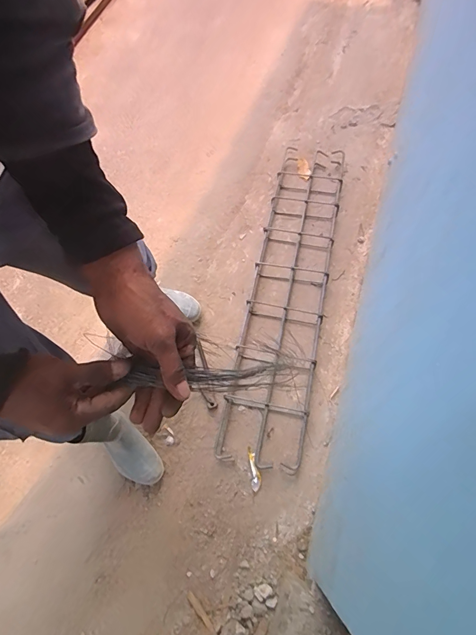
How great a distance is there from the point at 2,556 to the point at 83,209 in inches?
39.57

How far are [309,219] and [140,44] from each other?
1.484 m

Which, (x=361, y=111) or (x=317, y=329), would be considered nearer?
(x=317, y=329)

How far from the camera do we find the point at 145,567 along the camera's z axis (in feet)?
3.012

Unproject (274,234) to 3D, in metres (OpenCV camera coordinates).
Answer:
(0.129, -0.291, 1.305)

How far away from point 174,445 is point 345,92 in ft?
5.189

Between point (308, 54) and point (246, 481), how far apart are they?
1.774 meters

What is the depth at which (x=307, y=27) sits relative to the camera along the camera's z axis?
5.707 feet

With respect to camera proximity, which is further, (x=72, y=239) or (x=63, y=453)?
(x=63, y=453)

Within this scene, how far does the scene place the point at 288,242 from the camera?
1280 mm

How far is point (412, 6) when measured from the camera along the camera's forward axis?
172.4 centimetres

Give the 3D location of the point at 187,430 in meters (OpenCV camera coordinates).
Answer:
(-0.145, 0.321, 1.059)

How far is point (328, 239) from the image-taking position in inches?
48.43

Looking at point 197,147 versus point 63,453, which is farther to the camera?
point 197,147

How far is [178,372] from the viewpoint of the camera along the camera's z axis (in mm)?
352

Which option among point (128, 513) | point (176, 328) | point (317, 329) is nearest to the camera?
point (176, 328)

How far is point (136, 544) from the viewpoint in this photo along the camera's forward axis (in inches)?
37.18

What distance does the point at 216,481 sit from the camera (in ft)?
3.276

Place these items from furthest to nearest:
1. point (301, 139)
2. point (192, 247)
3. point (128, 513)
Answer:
point (301, 139) → point (192, 247) → point (128, 513)

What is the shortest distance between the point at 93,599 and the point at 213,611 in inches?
11.63

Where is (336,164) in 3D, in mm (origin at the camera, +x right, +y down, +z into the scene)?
(372, -574, 1397)

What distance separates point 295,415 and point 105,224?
0.825 metres

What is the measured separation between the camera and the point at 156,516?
97.8cm
